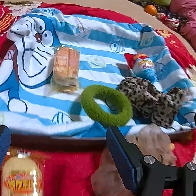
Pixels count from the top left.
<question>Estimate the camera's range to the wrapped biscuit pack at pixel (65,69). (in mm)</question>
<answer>Maybe 222 millimetres.</answer>
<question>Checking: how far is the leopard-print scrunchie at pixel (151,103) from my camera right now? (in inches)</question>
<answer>8.7 inches.</answer>
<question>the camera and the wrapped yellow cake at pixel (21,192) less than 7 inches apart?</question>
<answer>Yes.</answer>
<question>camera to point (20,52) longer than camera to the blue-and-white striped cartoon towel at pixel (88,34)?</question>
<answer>No.</answer>
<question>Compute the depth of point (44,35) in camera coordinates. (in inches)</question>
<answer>Maybe 10.7 inches.</answer>
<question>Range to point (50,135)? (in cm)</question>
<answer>Around 14.7 centimetres.</answer>
